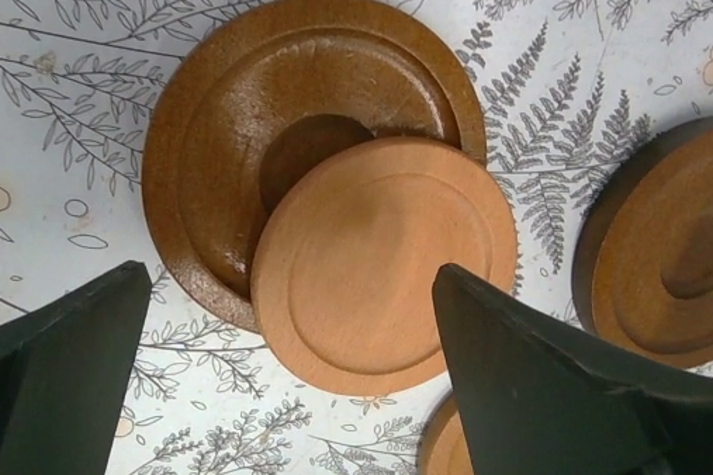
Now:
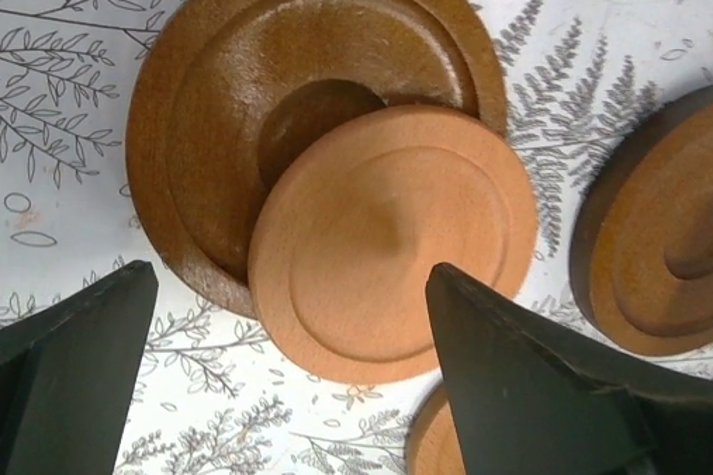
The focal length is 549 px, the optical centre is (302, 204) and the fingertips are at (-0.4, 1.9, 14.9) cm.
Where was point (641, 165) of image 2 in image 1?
[637, 189]
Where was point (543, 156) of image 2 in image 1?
[547, 179]
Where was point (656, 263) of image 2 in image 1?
[653, 282]
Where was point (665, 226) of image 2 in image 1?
[661, 247]
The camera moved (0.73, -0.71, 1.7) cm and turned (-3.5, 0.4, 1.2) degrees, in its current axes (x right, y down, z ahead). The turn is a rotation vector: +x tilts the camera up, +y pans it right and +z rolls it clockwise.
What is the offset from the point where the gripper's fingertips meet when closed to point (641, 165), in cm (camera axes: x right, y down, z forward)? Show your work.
In image 1: (637, 189)
Lens distortion: small, but the point shifts too little to triangulate reliably
Depth by eye ≈ 18.0 cm
Right of the camera ≈ 11.3 cm
Down from the camera ≈ -1.3 cm
From the fingertips = (right, down, depth) - fingertips = (11.3, -1.3, 18.0) - (-0.4, 1.9, 14.9) = (11.7, -3.2, 3.1) cm
If I closed now, would that point be between the fingertips? no
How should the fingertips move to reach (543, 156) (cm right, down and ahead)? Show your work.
In image 1: (547, 179)
Lens distortion: small
With the camera's turn undone = (547, 179) rotated by (3.5, -0.4, -1.2) degrees = (543, 140)
Parallax in y = 140 - 156 = -16 px
Pixels from centre = 140 - 204 = -64 px
Depth = (focal length × move down - pixels from centre × move ahead) / parallax = (549 × (-0.71) - (-64) × 1.7) / (-16) = (-389.79 - (-108.8)) / (-16) = -280.99 / (-16) = 17.6 cm
Right of the camera = (x - centre x) × depth / focal length = (543 - 302) × 17.6 / 549 = 7.7 cm
Down from the camera = (y - centre y) × depth / focal length = (156 - 204) × 17.6 / 549 = -1.5 cm
From the fingertips = (right, down, depth) - fingertips = (7.7, -1.5, 17.6) - (-0.4, 1.9, 14.9) = (8.1, -3.4, 2.7) cm
If I closed now, would that point be between the fingertips? no
